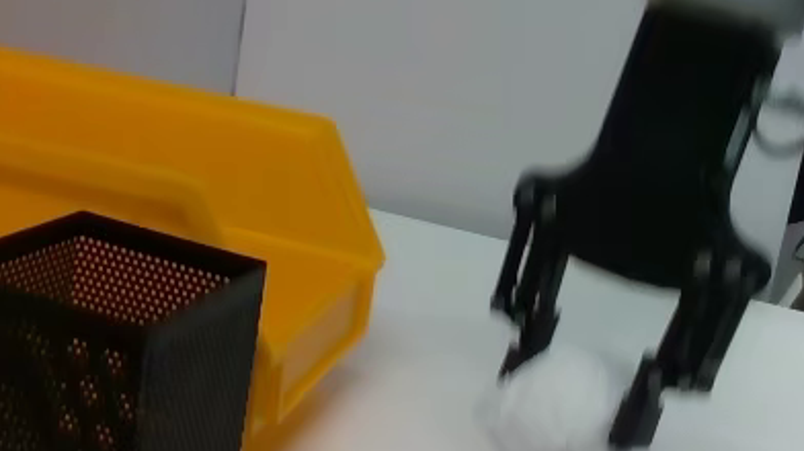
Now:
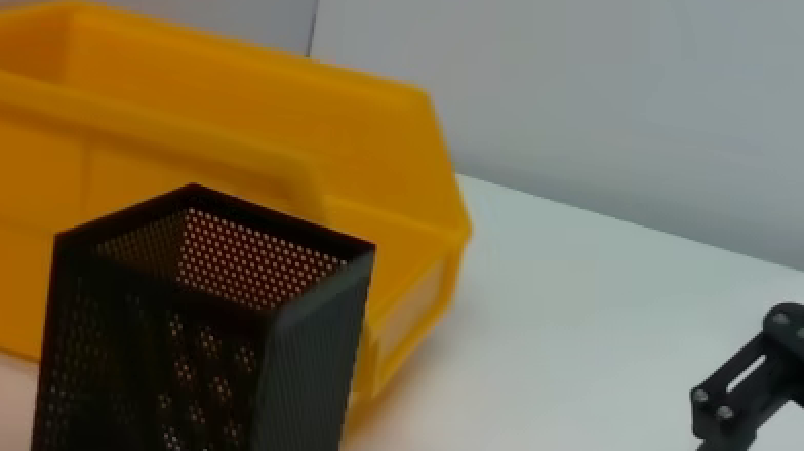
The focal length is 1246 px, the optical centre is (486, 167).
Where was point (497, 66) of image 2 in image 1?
[419, 103]
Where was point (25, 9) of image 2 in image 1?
out of view
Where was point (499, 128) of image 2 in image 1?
[424, 164]
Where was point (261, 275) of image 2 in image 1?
[153, 299]
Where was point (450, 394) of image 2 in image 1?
[364, 421]
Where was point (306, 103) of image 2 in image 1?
[213, 136]
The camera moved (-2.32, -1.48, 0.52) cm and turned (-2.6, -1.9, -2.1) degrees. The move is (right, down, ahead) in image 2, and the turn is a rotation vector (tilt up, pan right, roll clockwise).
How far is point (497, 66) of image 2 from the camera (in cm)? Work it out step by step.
Same point in image 1: (419, 103)
Lens distortion: small
Corrected for the turn = (419, 103) rotated by (2.6, 1.9, 2.1) degrees = (464, 45)
Shift in x = 464 - 497 = -33 px
Pixels from centre = 464 - 486 = -22 px
Depth = (focal length * move right - pixels from centre * move ahead) / shift = (1246 * (-2.32) - (-22) * 0.52) / (-33) = (-2890.72 - (-11.44)) / (-33) = -2879.28 / (-33) = 87.3 cm
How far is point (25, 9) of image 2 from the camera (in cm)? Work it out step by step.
Same point in image 1: out of view, so can't triangulate
Depth by eye ~ 56.6 cm
